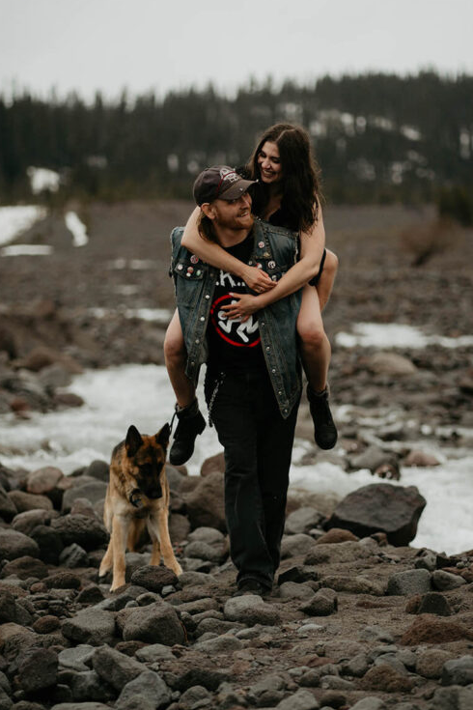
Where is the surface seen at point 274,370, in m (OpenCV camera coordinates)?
(0.22, 0.09, 4.97)

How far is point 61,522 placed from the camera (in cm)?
665

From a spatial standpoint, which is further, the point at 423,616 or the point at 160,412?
the point at 160,412

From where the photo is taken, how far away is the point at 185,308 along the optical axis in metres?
5.00

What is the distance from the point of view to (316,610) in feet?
16.1

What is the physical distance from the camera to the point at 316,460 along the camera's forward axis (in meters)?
10.0

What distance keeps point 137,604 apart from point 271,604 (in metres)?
0.78

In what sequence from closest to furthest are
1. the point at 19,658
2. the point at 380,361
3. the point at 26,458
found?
1. the point at 19,658
2. the point at 26,458
3. the point at 380,361

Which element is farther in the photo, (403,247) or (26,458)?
(403,247)

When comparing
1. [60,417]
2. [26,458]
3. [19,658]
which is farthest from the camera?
[60,417]

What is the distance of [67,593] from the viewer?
5.57 meters

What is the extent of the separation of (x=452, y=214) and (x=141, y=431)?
177 ft

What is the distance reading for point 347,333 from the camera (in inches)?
828

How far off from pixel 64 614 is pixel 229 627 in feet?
3.45

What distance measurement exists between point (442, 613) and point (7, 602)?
2400 millimetres

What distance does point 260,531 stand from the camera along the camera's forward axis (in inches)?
201

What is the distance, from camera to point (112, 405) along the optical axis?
1379cm

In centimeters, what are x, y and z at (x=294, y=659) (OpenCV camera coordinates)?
(28, 144, 415)

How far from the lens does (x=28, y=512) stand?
7.10m

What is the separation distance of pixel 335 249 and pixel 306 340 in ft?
170

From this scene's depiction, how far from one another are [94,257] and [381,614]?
47625 mm

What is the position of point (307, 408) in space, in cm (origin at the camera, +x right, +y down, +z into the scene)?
(106, 79, 1304)

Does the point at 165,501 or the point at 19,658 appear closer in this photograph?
the point at 19,658
